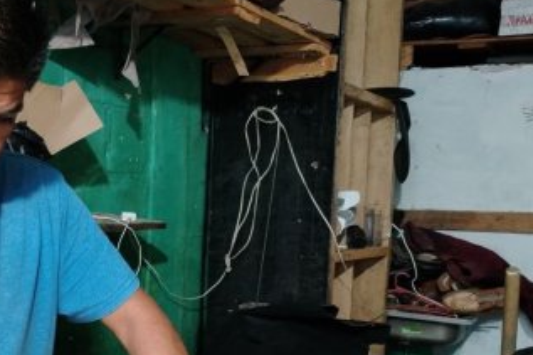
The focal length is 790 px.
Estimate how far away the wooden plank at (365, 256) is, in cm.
355.3
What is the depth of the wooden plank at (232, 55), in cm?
274.5
